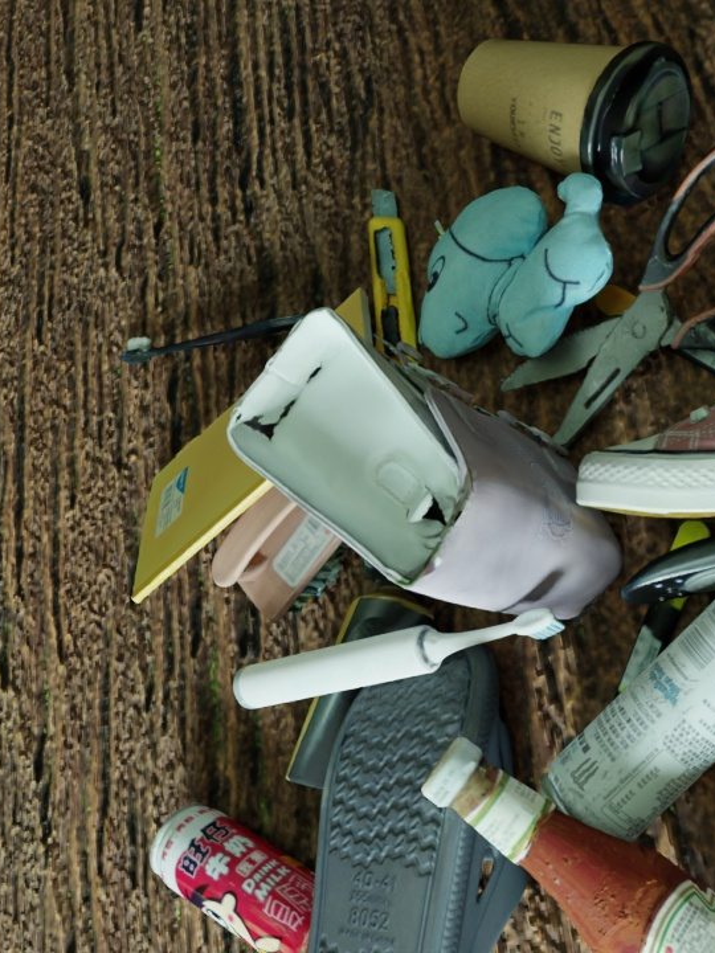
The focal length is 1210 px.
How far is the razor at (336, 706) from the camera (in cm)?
72.9
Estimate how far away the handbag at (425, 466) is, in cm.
63.8
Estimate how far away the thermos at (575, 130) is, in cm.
72.4
